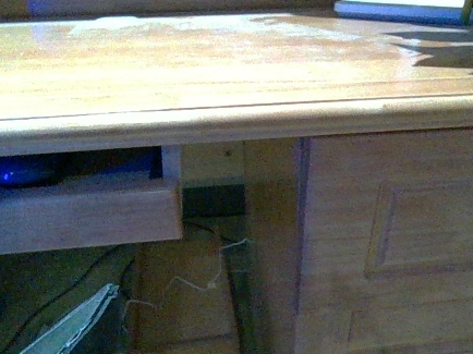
1. how far r the fingers from the mouse at (29, 169)
292 mm in a straight line.
2. How far forward is the pull-out tray at (53, 220), measured from the fingertips along where the gripper points?
203 mm ahead.
3. How far across, left or right, is the pull-out tray at (53, 220) from the jaws?
My estimate is 165 mm left.
